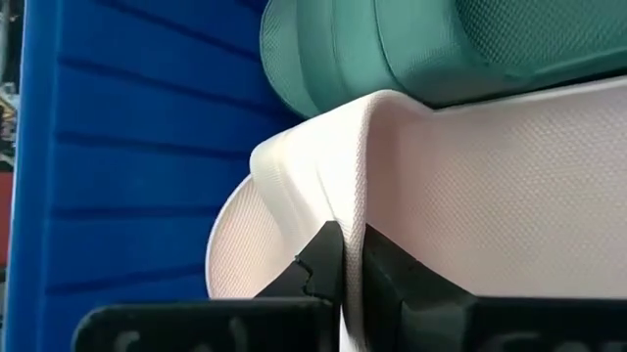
the spot at pixel [396, 306] z-depth = 0.059 m
depth of the spot at pixel [431, 168] = 0.132 m
nearest to cam (the spot at pixel [237, 184]|the spot at pixel [588, 104]) = the spot at pixel [588, 104]
distance from the spot at pixel [396, 306] to the spot at pixel [261, 235] = 0.110 m
distance camera to the spot at pixel [187, 104] = 0.162 m
the spot at pixel [261, 235] depth value = 0.161 m
line length the spot at pixel [431, 168] to the spot at pixel [588, 104] = 0.055 m
the spot at pixel [72, 237] camera distance = 0.129 m
